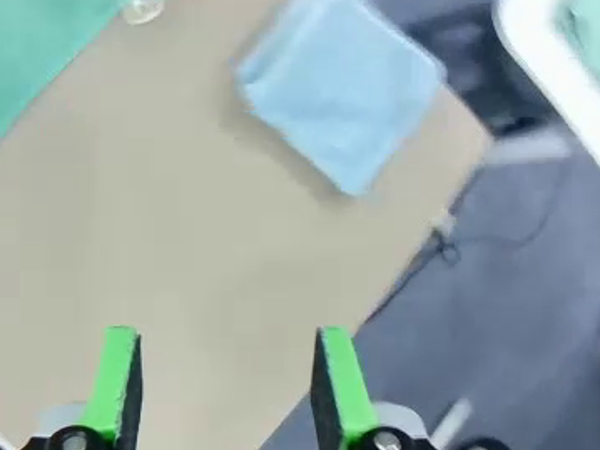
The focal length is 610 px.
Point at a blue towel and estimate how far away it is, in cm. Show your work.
Pixel: (335, 77)
Endpoints: (276, 22), (405, 138)
Size in the image = sqrt((405 - 276)^2 + (138 - 22)^2) = 173 px
Real size: about 18.0 cm
Depth = focal length * real size / size in the image = 610 * 18.0 / 173 = 63.5 cm
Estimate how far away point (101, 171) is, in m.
0.572
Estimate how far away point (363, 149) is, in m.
0.599
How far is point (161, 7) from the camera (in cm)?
58.8
